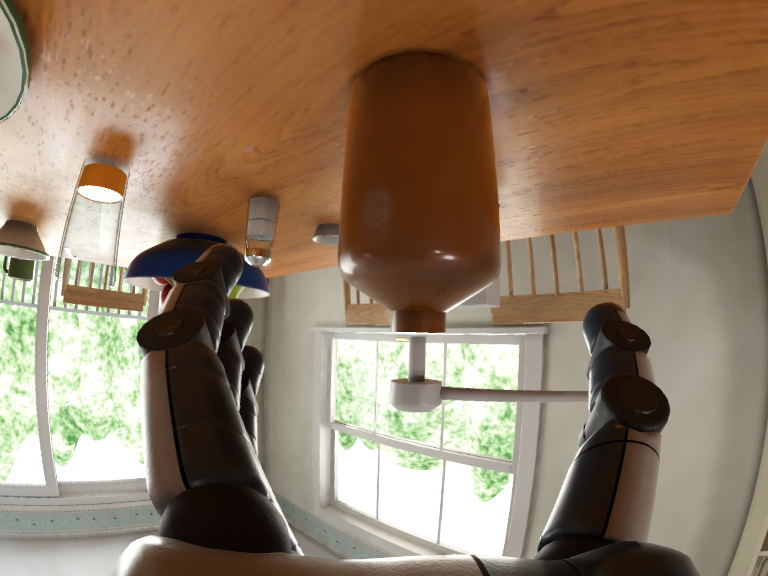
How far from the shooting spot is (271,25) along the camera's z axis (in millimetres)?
160

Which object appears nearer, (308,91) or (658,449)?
(658,449)

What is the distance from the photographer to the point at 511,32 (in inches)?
6.29

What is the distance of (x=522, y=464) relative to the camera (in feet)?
3.928

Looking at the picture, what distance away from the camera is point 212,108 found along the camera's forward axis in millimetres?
237

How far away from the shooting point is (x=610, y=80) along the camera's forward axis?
18.1 centimetres

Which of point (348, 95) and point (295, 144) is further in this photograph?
point (295, 144)

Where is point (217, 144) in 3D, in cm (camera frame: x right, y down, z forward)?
(-15.3, -13.2, 29.3)

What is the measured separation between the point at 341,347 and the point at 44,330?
5770 millimetres

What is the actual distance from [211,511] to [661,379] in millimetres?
1322

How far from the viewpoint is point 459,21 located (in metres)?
0.157

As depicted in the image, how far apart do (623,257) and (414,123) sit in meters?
0.801

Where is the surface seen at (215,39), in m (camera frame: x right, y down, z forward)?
(-0.100, -0.147, 0.165)

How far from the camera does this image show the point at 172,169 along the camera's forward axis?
33.5cm

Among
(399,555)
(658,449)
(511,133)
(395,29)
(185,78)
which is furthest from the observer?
(399,555)

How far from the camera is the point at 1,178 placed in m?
0.275

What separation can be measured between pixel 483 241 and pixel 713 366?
1.221 metres

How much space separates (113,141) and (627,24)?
1.351ft

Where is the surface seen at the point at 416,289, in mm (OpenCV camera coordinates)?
(16, 1, 181)

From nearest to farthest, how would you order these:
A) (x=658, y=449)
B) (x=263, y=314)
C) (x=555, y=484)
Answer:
(x=658, y=449)
(x=555, y=484)
(x=263, y=314)

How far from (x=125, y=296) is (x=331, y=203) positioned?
1325mm

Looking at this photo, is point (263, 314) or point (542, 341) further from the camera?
point (263, 314)

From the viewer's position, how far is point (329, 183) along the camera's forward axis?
1.279 feet
